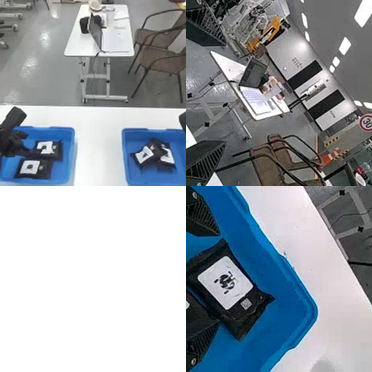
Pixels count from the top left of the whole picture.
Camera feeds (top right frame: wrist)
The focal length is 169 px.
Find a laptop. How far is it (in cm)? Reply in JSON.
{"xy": [253, 73], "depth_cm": 131.8}
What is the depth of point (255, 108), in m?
1.182
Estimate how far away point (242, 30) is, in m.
5.362
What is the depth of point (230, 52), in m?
4.188
